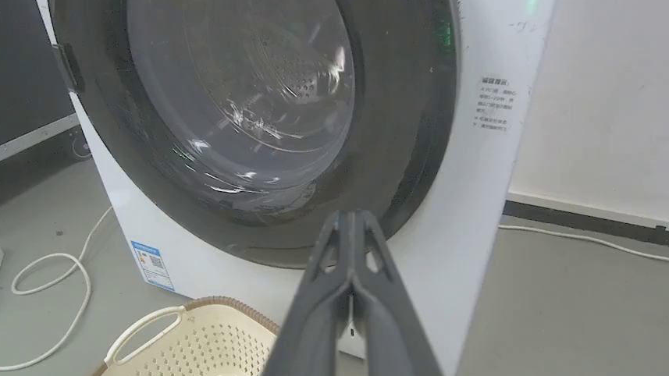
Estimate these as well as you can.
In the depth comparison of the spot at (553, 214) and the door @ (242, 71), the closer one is the door @ (242, 71).
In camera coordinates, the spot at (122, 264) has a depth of 87.2 centimetres.
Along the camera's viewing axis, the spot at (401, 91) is 32.3 centimetres out.
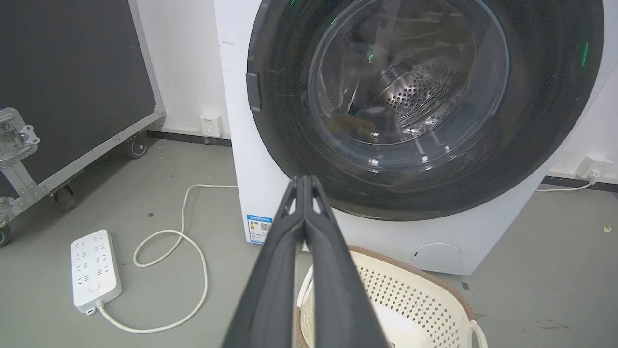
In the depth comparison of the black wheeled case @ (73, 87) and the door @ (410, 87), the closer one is the door.
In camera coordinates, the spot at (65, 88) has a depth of 68.3 centimetres.
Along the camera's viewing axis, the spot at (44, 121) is 63.6 centimetres out.
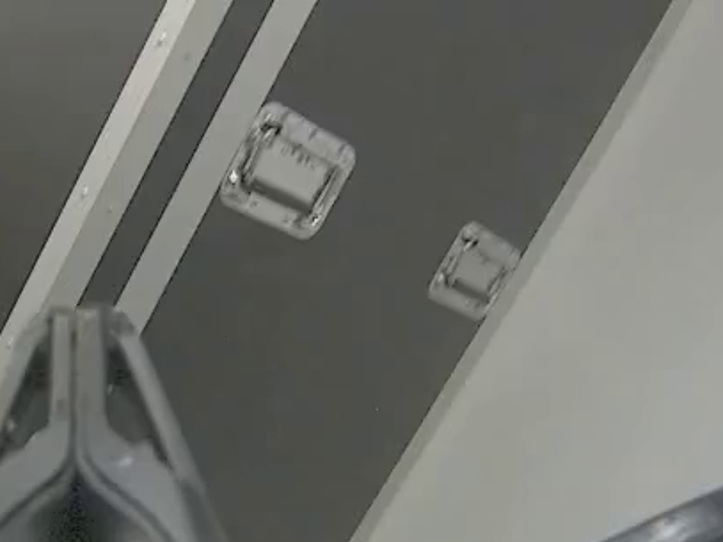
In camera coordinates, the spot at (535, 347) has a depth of 126.8 centimetres.
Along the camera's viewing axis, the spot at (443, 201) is 107.0 centimetres out.
